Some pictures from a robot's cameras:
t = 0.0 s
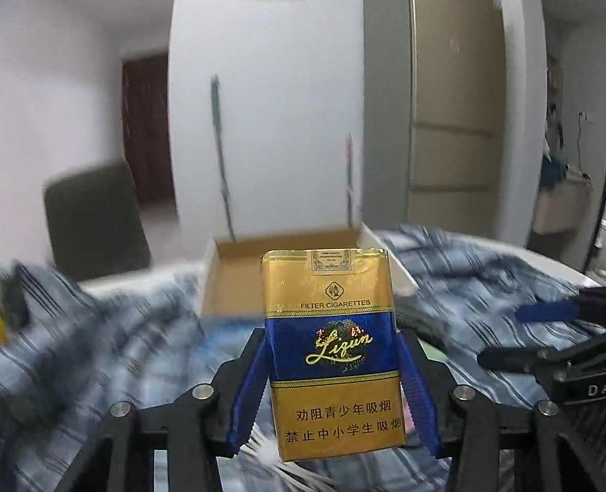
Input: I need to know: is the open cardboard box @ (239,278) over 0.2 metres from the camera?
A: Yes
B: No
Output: A
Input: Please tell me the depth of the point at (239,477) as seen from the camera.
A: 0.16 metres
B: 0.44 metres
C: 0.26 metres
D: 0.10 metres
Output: A
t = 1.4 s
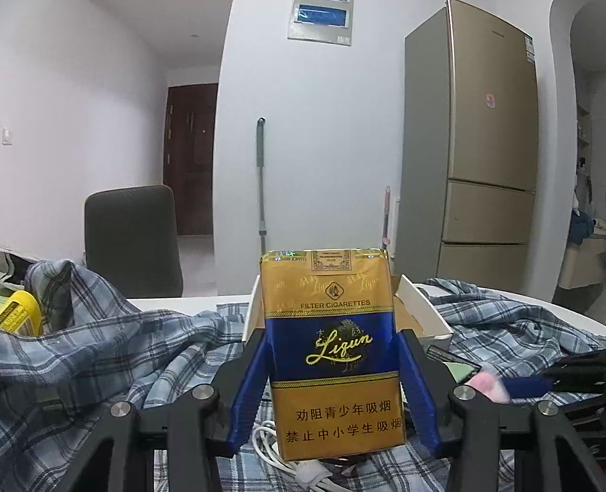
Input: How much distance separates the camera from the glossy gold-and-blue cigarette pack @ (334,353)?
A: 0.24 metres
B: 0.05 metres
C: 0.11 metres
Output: C
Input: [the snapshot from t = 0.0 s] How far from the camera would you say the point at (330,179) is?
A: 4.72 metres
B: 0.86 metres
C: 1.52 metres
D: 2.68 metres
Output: C
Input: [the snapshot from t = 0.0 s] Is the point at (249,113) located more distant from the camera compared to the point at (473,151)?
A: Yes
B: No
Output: A
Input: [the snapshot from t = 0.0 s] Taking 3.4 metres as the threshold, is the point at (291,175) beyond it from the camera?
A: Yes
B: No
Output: B
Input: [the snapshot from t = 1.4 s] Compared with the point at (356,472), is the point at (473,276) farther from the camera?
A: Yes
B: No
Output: A
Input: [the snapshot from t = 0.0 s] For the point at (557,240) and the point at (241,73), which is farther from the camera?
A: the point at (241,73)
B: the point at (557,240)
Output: B
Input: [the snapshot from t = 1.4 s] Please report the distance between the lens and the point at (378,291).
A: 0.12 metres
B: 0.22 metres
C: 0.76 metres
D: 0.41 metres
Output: A
